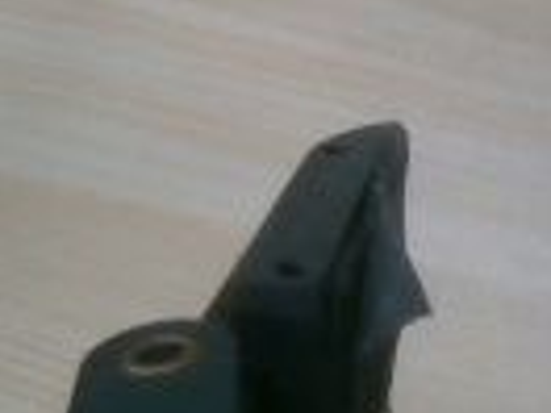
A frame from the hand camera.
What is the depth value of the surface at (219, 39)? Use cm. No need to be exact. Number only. 21
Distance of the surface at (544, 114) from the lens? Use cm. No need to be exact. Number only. 16
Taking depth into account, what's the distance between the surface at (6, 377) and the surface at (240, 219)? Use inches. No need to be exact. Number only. 2
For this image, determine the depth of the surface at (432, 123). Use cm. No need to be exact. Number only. 17
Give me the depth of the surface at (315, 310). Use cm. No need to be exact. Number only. 7
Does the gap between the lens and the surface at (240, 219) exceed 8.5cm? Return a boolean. True
